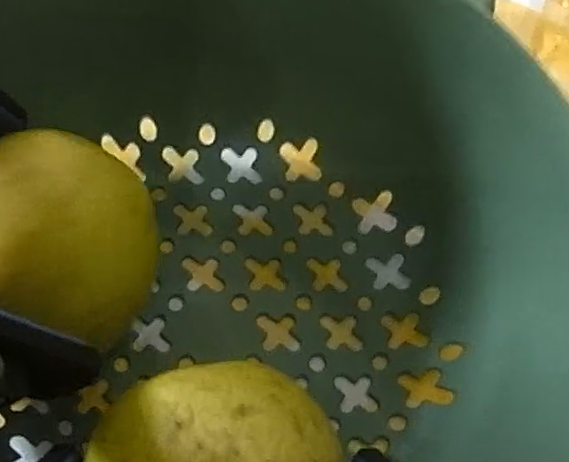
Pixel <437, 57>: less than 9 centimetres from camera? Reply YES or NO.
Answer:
NO
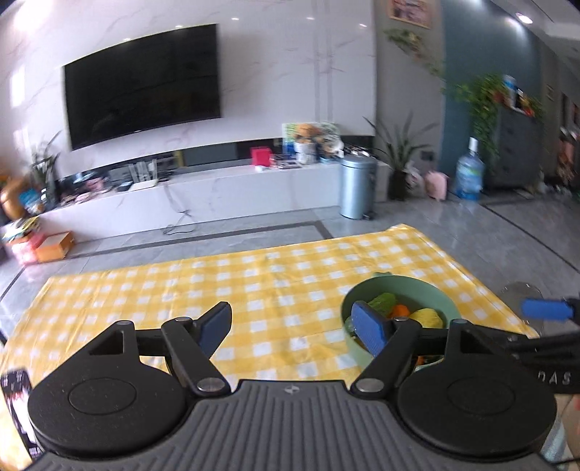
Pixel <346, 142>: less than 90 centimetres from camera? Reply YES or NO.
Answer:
NO
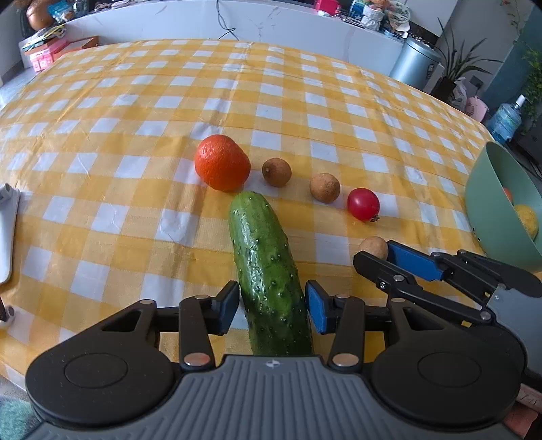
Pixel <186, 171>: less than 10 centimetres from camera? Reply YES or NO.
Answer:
NO
